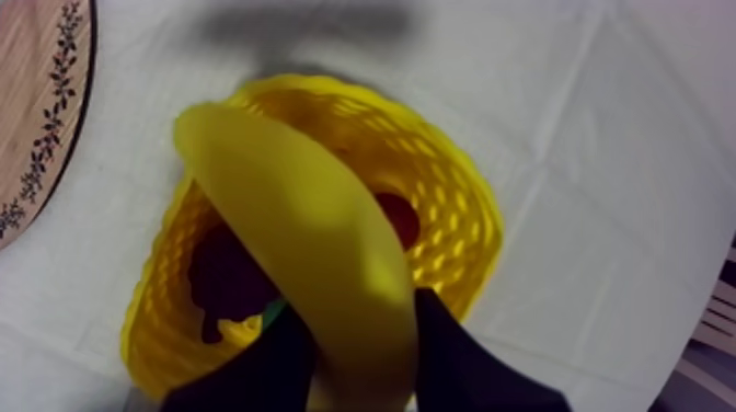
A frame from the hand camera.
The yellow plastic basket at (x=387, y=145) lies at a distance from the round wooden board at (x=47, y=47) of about 254 mm.
